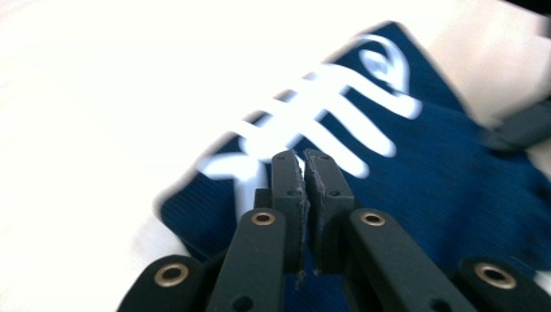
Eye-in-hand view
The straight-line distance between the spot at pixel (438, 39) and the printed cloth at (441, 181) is 17.7cm.
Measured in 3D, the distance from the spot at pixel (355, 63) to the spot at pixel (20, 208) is 23.6cm.
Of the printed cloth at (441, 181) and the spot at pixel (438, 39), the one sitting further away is the spot at pixel (438, 39).
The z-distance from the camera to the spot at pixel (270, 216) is 7.3cm.
